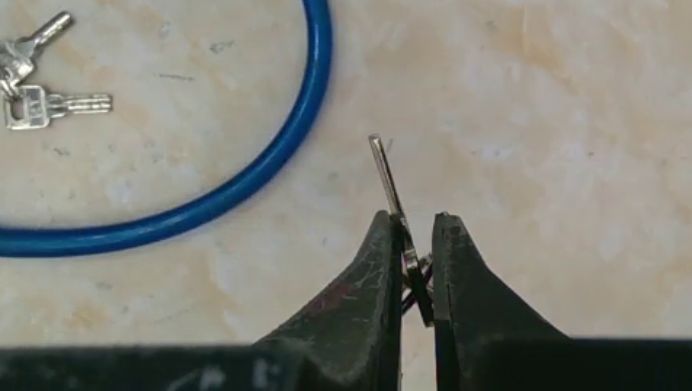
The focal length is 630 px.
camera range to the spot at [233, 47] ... 297 millimeters
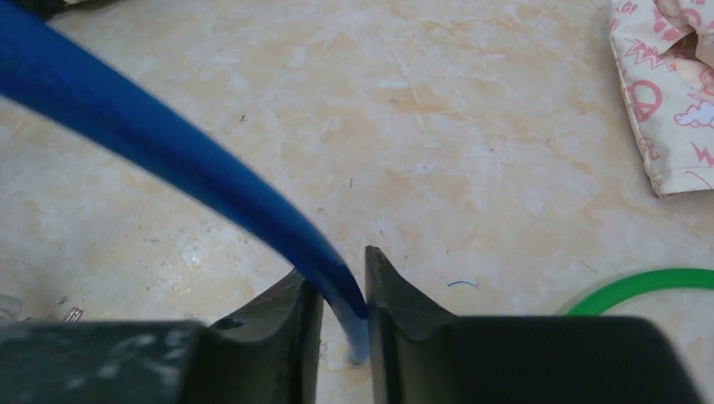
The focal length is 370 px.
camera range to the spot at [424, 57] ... 318 millimeters
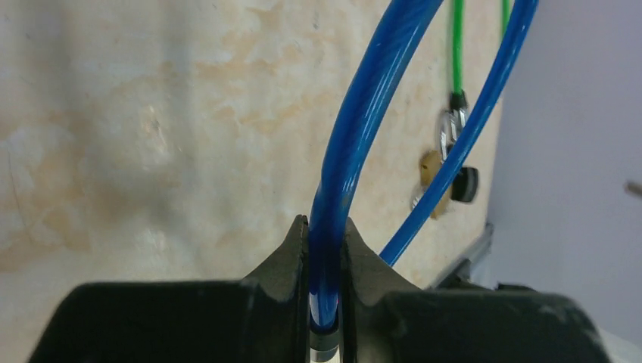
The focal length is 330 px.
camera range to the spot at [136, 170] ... 143 millimeters
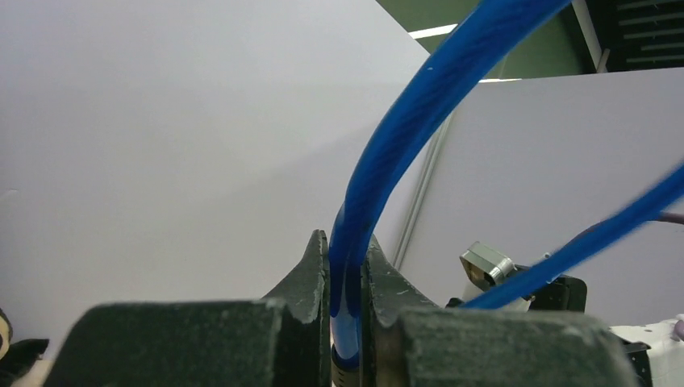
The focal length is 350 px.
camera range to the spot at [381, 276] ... 98 millimeters
